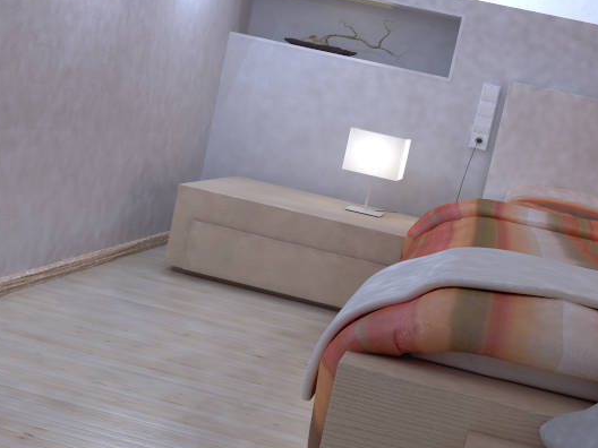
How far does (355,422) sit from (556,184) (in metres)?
2.97

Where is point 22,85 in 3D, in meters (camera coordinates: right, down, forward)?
(-0.75, -0.38, 2.79)

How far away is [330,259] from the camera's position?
11.9 feet

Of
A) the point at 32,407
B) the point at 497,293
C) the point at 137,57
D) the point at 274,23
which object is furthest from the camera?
the point at 274,23

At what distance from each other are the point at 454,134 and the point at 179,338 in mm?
2033

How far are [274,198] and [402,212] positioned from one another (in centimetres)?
82

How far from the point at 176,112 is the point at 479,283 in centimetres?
265

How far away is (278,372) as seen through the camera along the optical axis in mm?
2710

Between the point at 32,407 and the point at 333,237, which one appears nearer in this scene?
the point at 32,407

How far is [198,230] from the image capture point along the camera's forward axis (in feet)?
12.2

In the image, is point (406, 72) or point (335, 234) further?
point (406, 72)

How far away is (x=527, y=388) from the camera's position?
62.9 inches

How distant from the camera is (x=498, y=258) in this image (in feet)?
6.44

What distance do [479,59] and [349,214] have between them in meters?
1.02

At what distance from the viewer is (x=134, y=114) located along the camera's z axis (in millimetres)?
3668

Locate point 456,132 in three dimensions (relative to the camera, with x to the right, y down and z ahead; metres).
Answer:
(0.70, -0.41, 4.44)

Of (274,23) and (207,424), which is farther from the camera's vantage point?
(274,23)

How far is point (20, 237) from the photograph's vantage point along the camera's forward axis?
300cm

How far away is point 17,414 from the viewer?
2.03 m

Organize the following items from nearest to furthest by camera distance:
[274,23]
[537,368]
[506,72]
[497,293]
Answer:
1. [537,368]
2. [497,293]
3. [506,72]
4. [274,23]

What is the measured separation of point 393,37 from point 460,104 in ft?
1.81

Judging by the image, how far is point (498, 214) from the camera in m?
3.33

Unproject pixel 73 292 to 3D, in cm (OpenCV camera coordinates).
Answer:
(-69, 21, 313)
